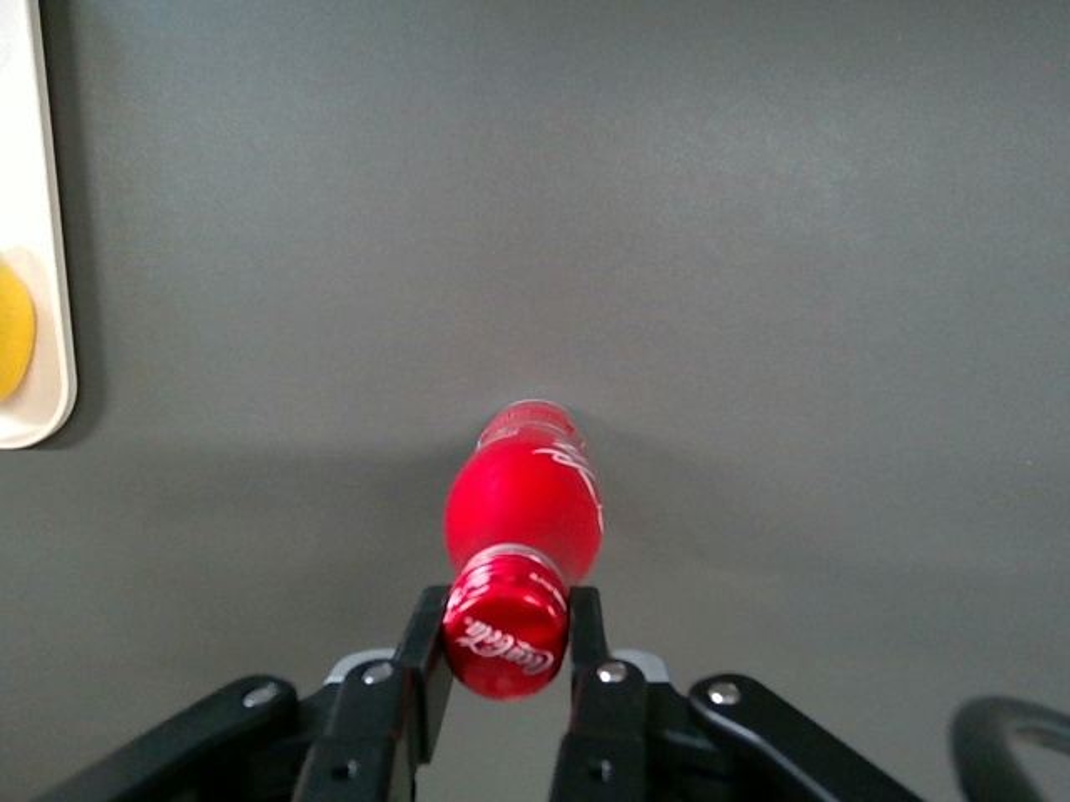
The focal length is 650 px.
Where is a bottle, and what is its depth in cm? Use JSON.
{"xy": [522, 505], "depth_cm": 17.1}
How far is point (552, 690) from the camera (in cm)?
32.1
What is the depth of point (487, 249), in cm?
29.6
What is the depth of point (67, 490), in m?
0.315
